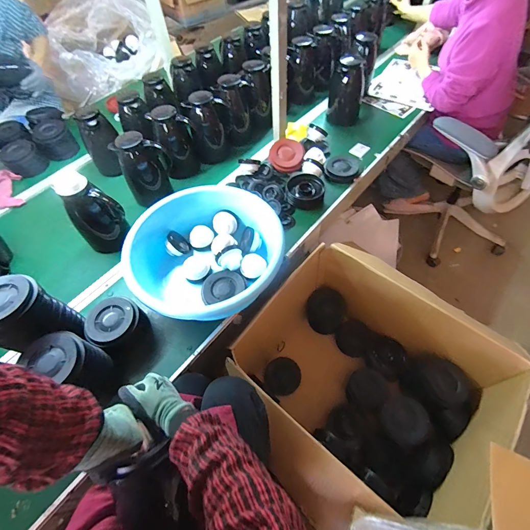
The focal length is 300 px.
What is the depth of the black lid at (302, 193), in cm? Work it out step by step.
Edges: (285, 191), (325, 191)
Real size ≈ 13.1 cm
Size in pixels = 325 - 285 = 40 px
Distance from the camera = focal length * real size / size in pixels = 300 * 13.1 / 40 = 98.2 cm
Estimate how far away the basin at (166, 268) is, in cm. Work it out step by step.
Edges: (120, 254), (284, 254)
Real size ≈ 44.8 cm
Size in pixels = 284 - 120 = 164 px
Distance from the camera = focal length * real size / size in pixels = 300 * 44.8 / 164 = 82.0 cm
